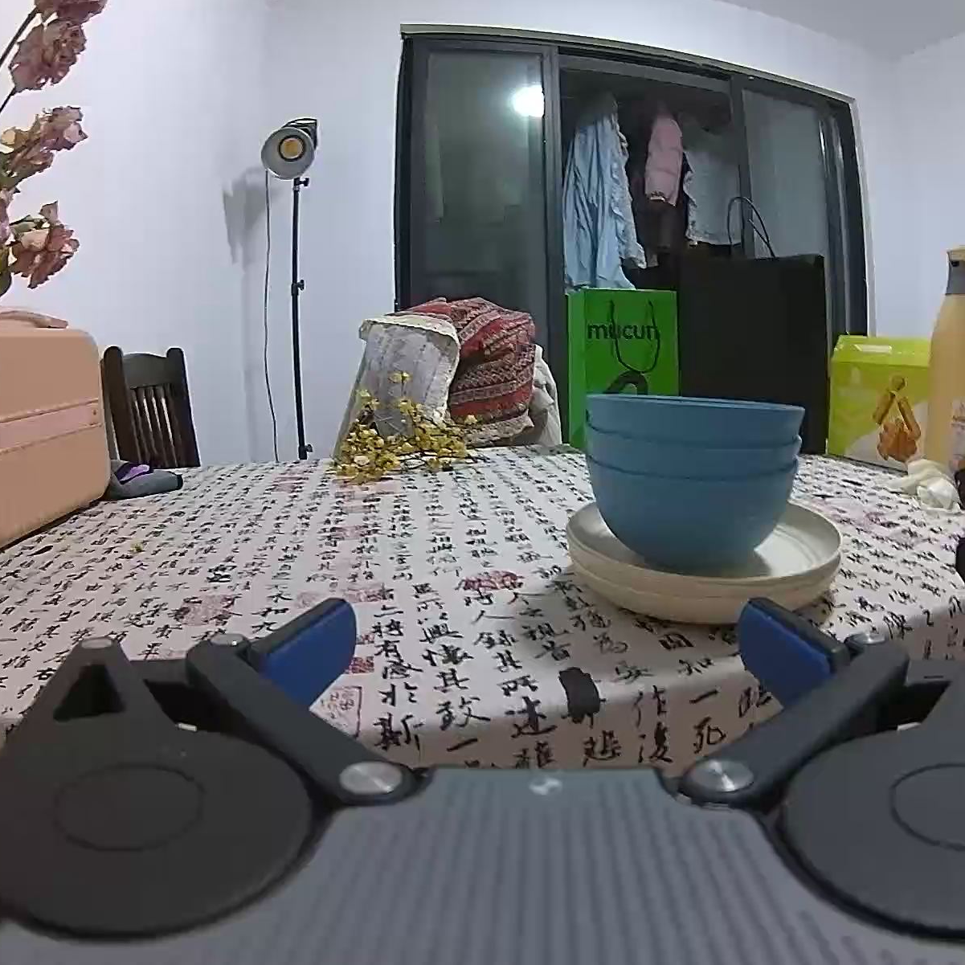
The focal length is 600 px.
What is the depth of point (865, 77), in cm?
260.6
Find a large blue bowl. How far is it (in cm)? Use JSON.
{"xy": [685, 524], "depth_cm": 36.2}
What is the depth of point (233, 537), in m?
0.549
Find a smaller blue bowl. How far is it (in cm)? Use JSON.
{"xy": [623, 451], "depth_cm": 36.7}
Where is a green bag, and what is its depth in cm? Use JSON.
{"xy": [623, 335], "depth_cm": 99.5}
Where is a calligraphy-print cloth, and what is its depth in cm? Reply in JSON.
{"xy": [484, 658], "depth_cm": 33.0}
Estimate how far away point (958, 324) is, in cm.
62.3
